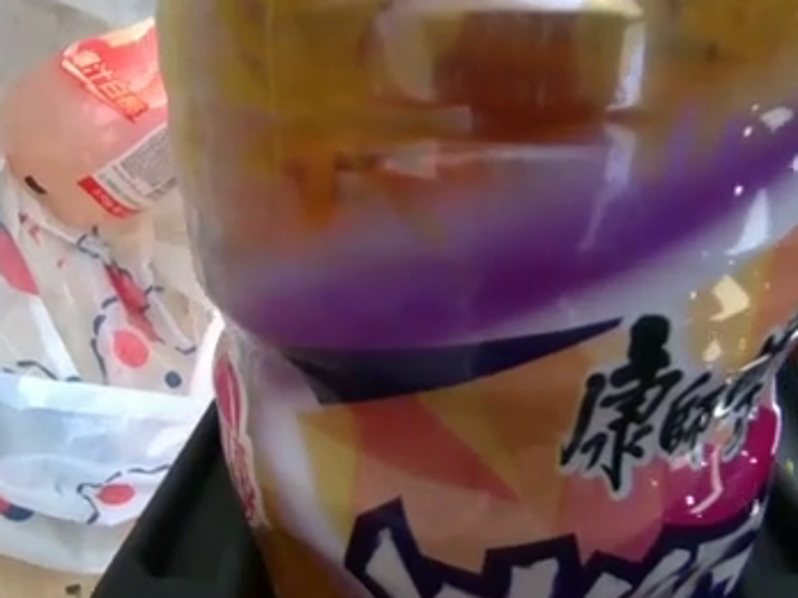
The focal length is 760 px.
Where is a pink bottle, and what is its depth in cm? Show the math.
Position in the image: (81, 111)
Edges: (71, 46), (101, 223)
Size in the image = √((101 - 71)² + (223 - 46)²) = 180 px
Real size ≈ 6.8 cm
Depth = focal length × real size / size in the image = 760 × 6.8 / 180 = 28.7 cm
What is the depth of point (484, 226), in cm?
5.6
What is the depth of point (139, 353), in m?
0.320
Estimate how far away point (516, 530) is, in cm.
6.8
